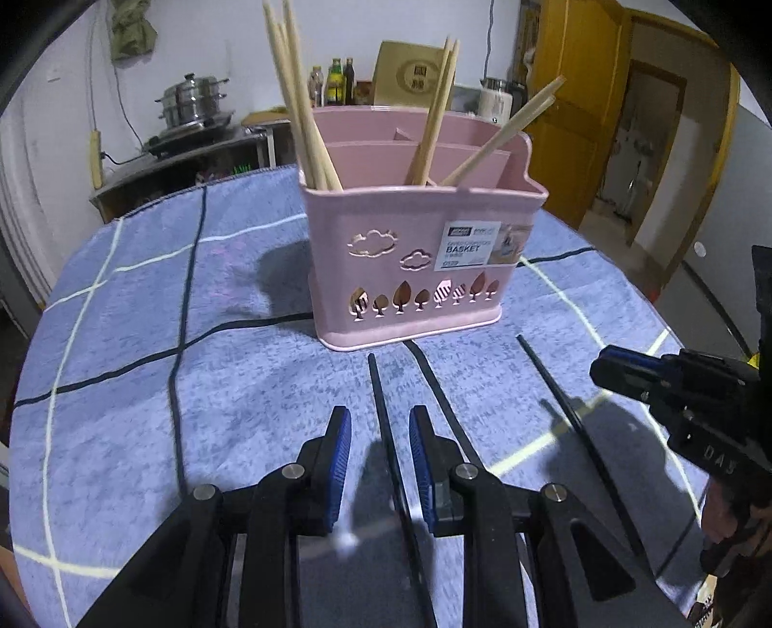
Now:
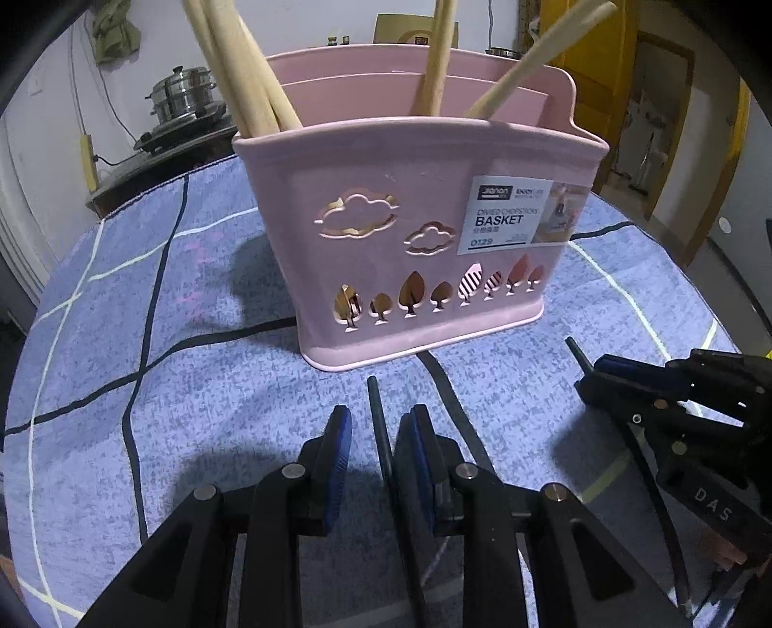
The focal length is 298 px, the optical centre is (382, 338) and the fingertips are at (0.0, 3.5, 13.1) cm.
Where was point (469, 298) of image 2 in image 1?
[441, 302]
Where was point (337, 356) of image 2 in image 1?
[346, 340]
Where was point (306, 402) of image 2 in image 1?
[323, 369]
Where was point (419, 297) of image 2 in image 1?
[407, 300]
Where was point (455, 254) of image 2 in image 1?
[432, 271]
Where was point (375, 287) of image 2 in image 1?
[378, 290]
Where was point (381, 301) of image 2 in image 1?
[381, 300]
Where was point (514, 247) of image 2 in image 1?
[474, 267]
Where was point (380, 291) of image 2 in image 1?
[381, 293]
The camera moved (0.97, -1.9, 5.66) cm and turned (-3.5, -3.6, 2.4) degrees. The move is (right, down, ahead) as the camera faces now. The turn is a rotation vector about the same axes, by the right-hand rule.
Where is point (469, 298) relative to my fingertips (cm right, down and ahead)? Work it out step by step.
Same point in image 1: (441, 302)
Lens distortion: small
With the camera's turn undone = (441, 302) rotated by (3.5, 3.6, -2.4) degrees = (459, 280)
Parallax in y = 280 - 298 = -18 px
Pixels from centre = 280 - 338 = -58 px
Depth = (focal length * move down - pixels from centre * move ahead) / parallax = (298 * (-1.9) - (-58) * 5.66) / (-18) = (-566.2 - (-328.28)) / (-18) = -237.92 / (-18) = 13.2 cm
Right of the camera = (x - centre x) * depth / focal length = (469 - 382) * 13.2 / 298 = 3.9 cm
Down from the camera = (y - centre y) * depth / focal length = (298 - 338) * 13.2 / 298 = -1.8 cm
Offset = (right, down, depth) - fingertips = (3.9, -1.8, 13.2) - (0.0, 3.5, 13.1) = (3.9, -5.3, 0.1) cm
Between the fingers? no
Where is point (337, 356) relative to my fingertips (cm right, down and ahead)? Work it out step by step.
Same point in image 1: (346, 340)
Lens distortion: small
With the camera's turn undone = (346, 340) rotated by (3.5, 3.6, -2.4) degrees = (365, 323)
Parallax in y = 323 - 356 = -33 px
Pixels from centre = 323 - 338 = -15 px
Depth = (focal length * move down - pixels from centre * move ahead) / parallax = (298 * (-1.9) - (-15) * 5.66) / (-33) = (-566.2 - (-84.9)) / (-33) = -481.3 / (-33) = 14.6 cm
Right of the camera = (x - centre x) * depth / focal length = (337 - 382) * 14.6 / 298 = -2.2 cm
Down from the camera = (y - centre y) * depth / focal length = (356 - 338) * 14.6 / 298 = 0.9 cm
Offset = (right, down, depth) - fingertips = (-2.2, 0.9, 14.6) - (0.0, 3.5, 13.1) = (-2.2, -2.6, 1.5) cm
Between the fingers? no
